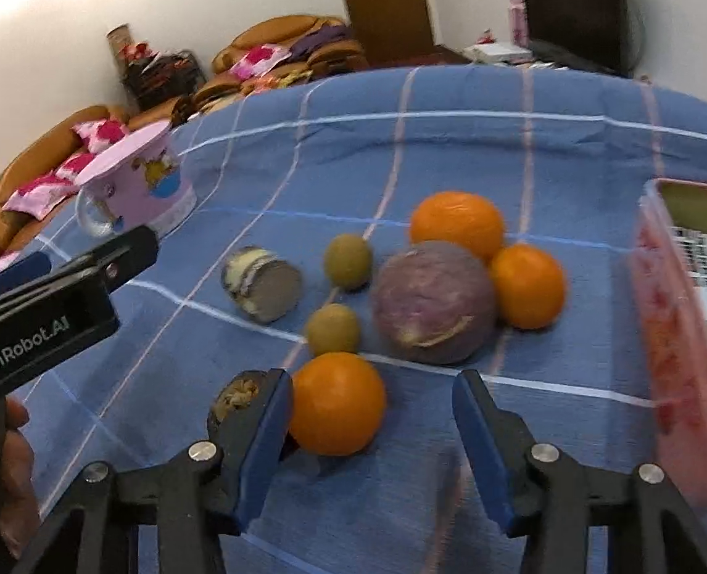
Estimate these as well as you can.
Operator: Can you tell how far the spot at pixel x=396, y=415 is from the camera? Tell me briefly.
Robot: That's 0.141 m.
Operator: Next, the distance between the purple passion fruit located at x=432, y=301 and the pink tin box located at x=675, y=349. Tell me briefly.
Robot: Roughly 0.095 m in a straight line.
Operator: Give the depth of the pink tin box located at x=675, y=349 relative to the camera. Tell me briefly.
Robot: Approximately 0.099 m.
